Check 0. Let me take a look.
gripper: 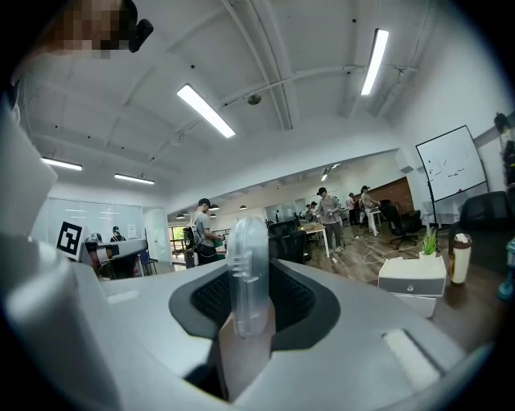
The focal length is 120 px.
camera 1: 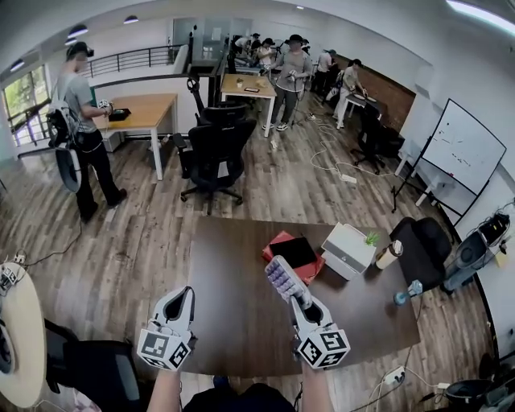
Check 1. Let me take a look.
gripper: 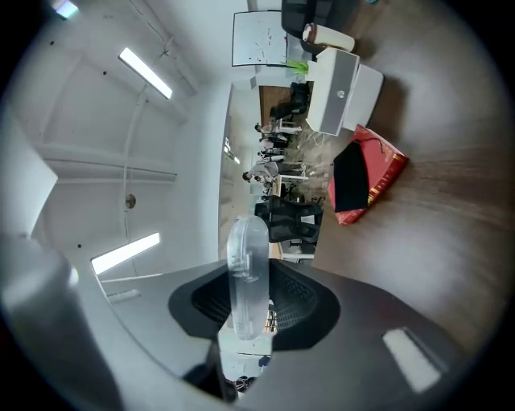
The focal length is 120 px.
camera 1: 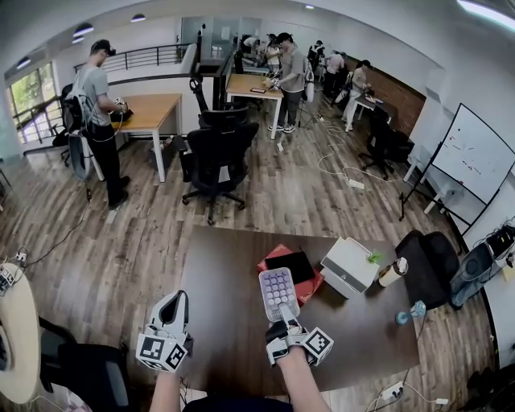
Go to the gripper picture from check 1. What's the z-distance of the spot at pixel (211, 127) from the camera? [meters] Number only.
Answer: 2.67
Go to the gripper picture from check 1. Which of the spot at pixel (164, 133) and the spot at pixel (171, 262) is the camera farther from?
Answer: spot at pixel (171, 262)
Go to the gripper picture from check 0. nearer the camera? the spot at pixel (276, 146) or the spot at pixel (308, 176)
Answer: spot at pixel (276, 146)
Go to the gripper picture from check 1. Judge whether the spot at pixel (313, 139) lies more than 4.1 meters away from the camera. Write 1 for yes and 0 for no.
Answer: 0
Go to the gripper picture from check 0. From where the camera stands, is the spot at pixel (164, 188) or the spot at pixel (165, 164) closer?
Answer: spot at pixel (165, 164)
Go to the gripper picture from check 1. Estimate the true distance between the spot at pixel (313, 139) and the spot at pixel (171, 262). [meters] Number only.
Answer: 5.14
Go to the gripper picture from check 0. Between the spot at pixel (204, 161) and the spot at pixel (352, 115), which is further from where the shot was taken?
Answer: spot at pixel (204, 161)
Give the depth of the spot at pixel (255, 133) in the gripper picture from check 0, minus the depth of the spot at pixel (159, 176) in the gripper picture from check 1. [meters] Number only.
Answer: 0.84
